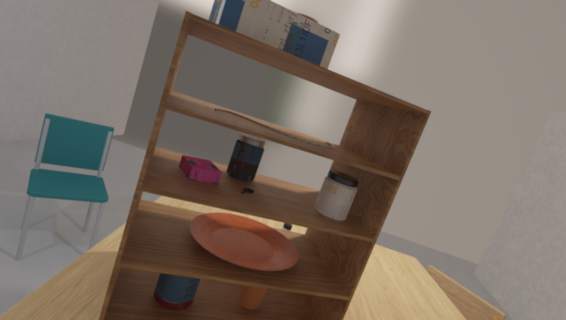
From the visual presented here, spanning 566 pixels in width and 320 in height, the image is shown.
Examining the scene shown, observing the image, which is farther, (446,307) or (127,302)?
(446,307)

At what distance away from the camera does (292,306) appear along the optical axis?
2.924 feet

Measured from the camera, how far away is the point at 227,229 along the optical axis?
2.805 feet

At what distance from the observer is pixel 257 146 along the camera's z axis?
78.5 centimetres

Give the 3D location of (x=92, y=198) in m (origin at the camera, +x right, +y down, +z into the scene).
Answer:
(-1.225, 0.247, 2.162)

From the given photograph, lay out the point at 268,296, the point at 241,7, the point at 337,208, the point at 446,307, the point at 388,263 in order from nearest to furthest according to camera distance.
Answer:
the point at 241,7, the point at 337,208, the point at 268,296, the point at 446,307, the point at 388,263

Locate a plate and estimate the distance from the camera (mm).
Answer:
(243,241), 818 mm

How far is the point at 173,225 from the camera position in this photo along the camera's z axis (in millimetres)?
783

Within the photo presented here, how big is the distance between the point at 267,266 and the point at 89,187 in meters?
2.035

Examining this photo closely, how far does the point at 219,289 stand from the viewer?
0.852m

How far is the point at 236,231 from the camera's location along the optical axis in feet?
2.817

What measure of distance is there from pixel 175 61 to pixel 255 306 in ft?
1.972

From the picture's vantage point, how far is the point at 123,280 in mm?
763

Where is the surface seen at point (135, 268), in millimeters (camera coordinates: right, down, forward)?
(-259, 191, 592)

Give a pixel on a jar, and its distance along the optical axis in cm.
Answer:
(245,157), 78.1 cm

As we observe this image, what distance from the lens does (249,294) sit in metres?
0.807

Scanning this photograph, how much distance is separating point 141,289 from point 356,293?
0.672m

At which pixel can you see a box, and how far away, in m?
[200, 169], 0.682 m

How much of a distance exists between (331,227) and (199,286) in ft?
1.252

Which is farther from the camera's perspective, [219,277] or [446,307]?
[446,307]
